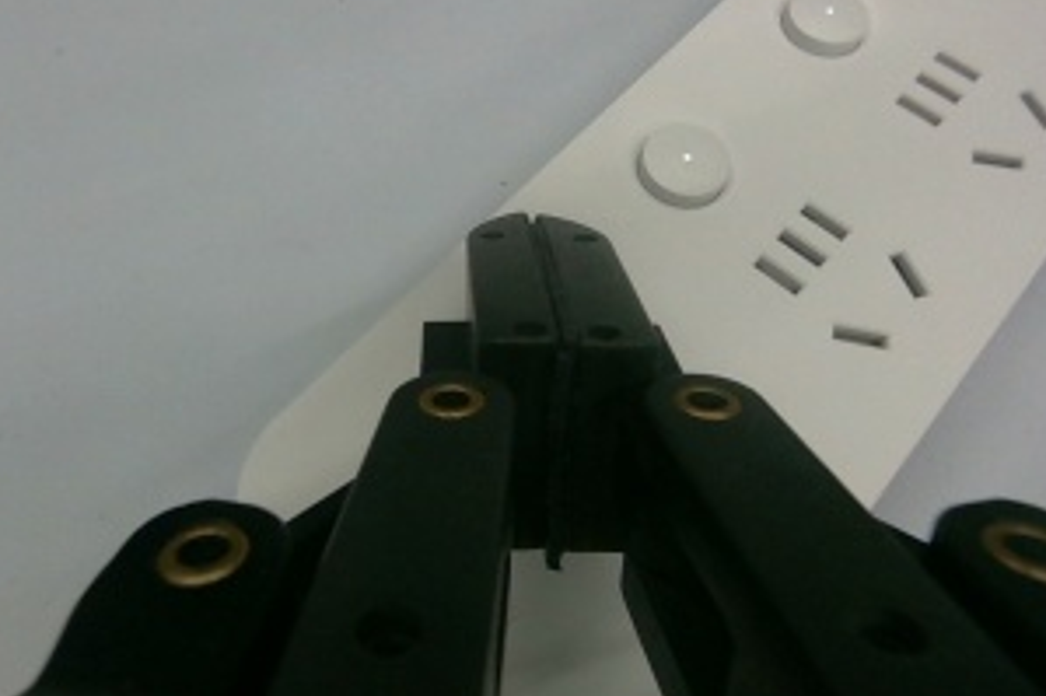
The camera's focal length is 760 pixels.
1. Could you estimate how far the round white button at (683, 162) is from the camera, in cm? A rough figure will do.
12
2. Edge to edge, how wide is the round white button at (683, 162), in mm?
15
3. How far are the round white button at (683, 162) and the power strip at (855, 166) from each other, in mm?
28
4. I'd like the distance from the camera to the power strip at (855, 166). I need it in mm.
122
